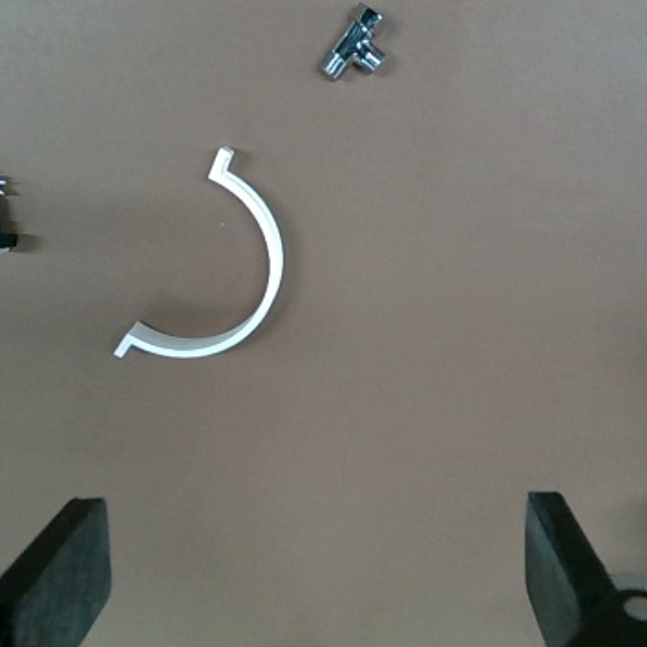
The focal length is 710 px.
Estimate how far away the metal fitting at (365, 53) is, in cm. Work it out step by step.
Actual size ≈ 3.6 cm
Edges: (342, 37), (381, 65)
Size in pixels = √((381 - 342)² + (65 - 37)²) = 48 px
Depth = focal length · actual size / size in pixels = 710 · 3.6 / 48 = 53.2 cm
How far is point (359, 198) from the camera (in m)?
0.57
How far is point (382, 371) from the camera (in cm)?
60.3
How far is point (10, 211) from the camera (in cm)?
57.7
